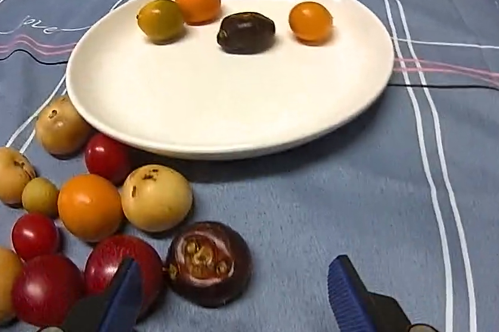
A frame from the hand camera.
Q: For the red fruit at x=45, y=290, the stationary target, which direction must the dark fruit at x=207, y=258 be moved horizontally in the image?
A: Left.
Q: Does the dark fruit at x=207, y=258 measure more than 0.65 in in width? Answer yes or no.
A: Yes.
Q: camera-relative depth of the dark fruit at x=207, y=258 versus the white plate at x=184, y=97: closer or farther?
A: Closer.
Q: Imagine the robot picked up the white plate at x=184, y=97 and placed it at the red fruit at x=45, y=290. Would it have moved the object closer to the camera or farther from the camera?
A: Closer.
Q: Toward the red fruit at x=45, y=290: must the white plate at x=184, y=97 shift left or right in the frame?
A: Left.
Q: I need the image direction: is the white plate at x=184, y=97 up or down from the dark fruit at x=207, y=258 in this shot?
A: Up.
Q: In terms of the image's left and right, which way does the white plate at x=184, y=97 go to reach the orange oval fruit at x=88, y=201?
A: Left.
